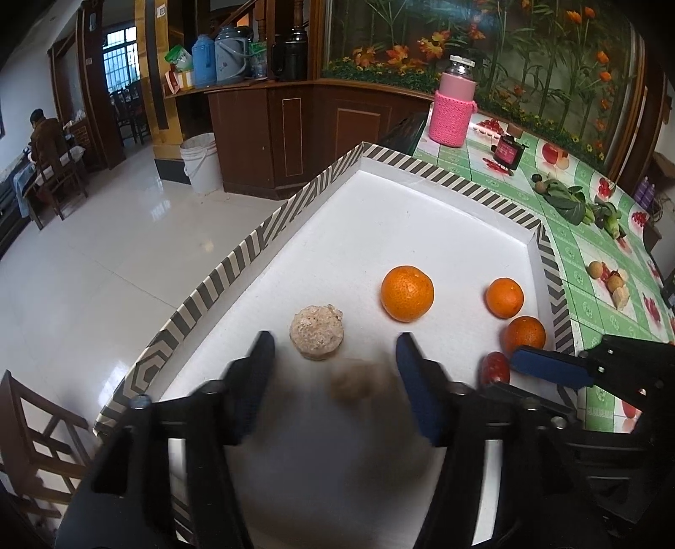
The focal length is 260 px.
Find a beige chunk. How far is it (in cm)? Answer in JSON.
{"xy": [317, 332], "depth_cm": 13.0}
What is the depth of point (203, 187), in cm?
158.4
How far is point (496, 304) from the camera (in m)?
0.163
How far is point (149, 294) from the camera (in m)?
1.061
